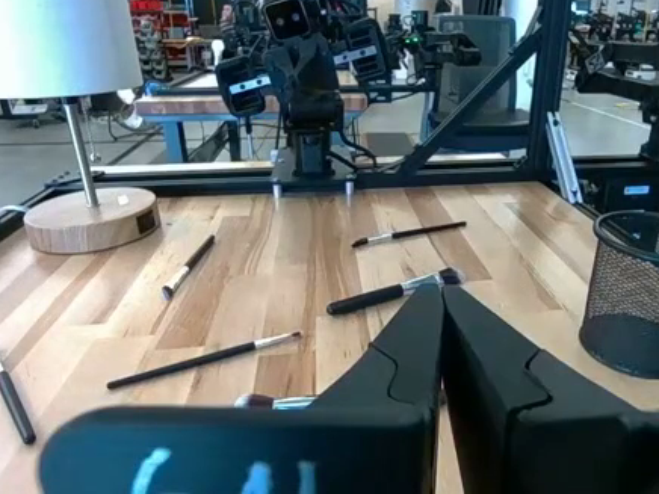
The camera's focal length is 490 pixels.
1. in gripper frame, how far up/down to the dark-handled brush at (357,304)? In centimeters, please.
down: 15.8 cm
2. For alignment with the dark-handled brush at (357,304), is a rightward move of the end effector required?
no
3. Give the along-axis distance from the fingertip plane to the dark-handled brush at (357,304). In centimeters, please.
29.0 cm
